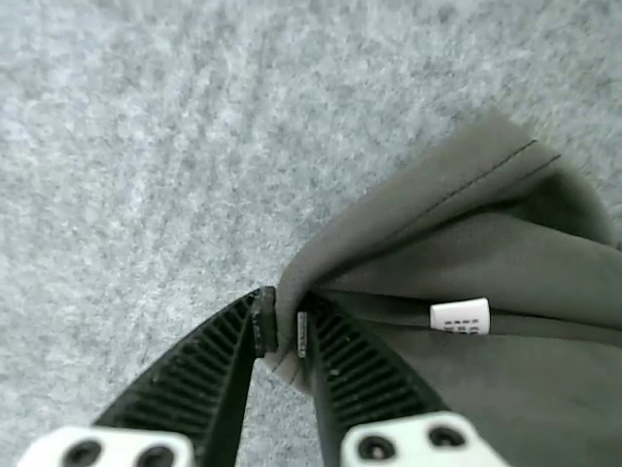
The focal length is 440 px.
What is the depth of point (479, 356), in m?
0.138
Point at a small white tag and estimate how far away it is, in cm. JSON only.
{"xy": [459, 315], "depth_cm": 13.5}
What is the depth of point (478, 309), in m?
0.134
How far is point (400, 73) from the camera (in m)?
0.122
